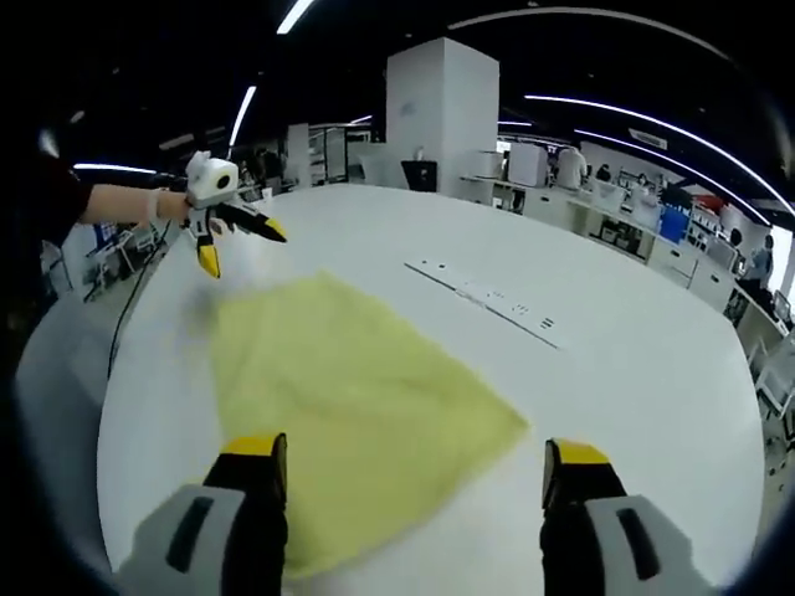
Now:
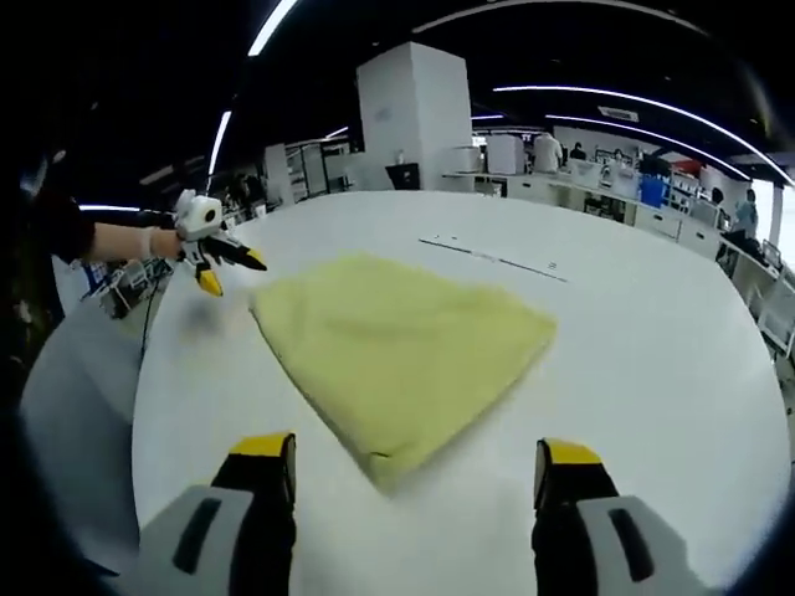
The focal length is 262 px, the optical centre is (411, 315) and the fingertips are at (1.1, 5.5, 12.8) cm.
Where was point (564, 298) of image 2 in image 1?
[549, 372]
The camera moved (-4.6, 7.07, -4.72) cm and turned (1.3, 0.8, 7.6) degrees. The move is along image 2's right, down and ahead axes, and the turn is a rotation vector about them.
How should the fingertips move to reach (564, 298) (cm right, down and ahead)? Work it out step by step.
In image 1: (549, 372)
Lens distortion: too large to triangulate
Depth by eye: about 28.4 cm
Right of the camera: about 18.9 cm
Down from the camera: about -2.1 cm
From the fingertips = (right, down, depth) - fingertips = (18.9, -2.1, 28.4) - (1.1, 5.5, 12.8) = (17.8, -7.6, 15.6) cm
Between the fingers? no
